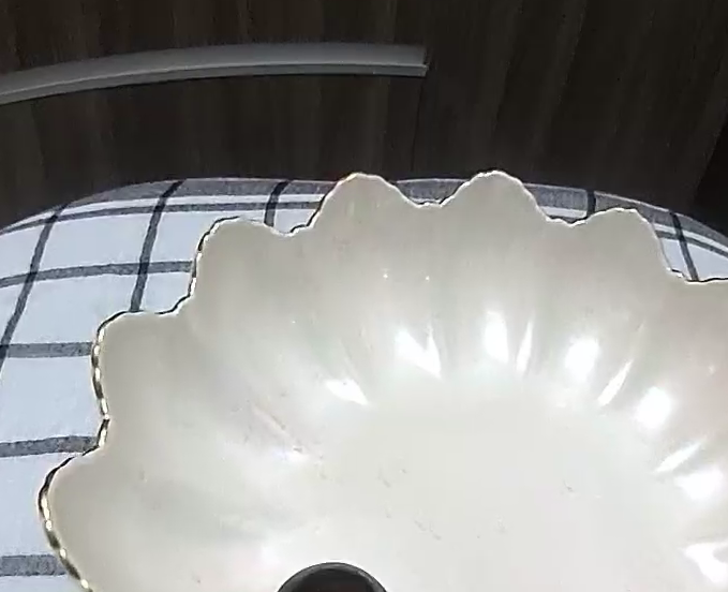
In terms of distance to the camera, between the point at (229,180) and the point at (165,478) the larger belongs to the point at (229,180).
How much farther the point at (377,398) is than the point at (302,529) from the camera: 5 cm.
From the lens, the point at (282,223) is about 35 cm away.
The range offset of the point at (547,129) beyond the point at (476,568) is 59 cm.
The vector from the point at (282,223) to the point at (302,529) has a length of 18 cm.
The distance of the point at (229,180) from the point at (547,129) is about 54 cm.
A string stretched from the point at (377,398) to the point at (476,568) would measure 8 cm.
